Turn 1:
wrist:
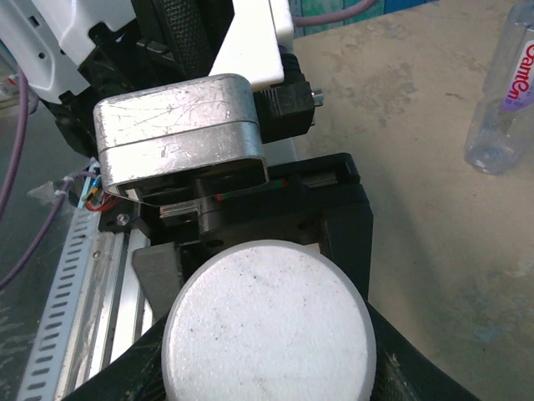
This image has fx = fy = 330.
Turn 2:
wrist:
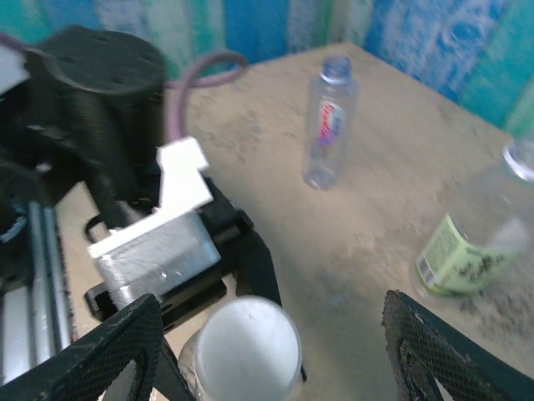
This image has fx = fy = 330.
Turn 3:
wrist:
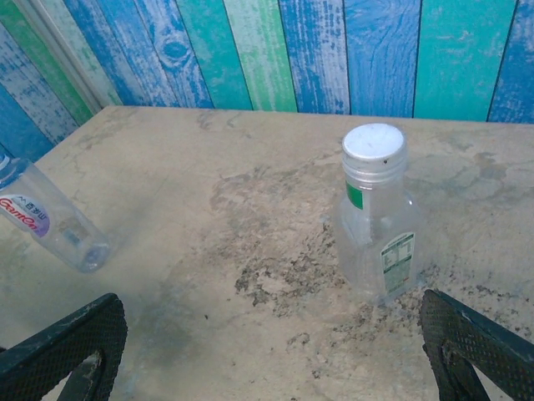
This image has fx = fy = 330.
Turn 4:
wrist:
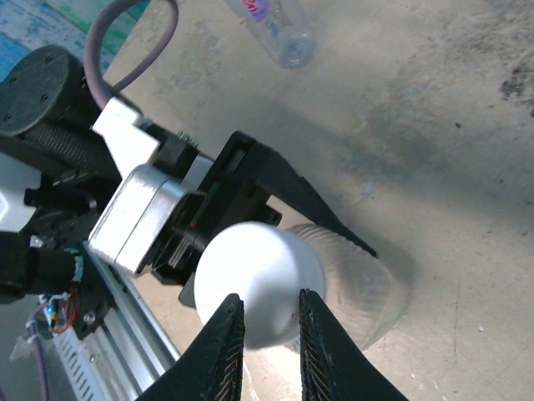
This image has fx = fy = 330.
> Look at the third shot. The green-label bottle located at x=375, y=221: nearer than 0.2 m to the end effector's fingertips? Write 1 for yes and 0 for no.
1
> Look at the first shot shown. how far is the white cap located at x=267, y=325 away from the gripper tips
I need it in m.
The separation between the fingertips and the white cap located at x=267, y=325 measures 0.036 m.
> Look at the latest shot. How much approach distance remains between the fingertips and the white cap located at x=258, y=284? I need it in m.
The fingertips would draw even with the white cap located at x=258, y=284 after a forward move of 0.006 m.
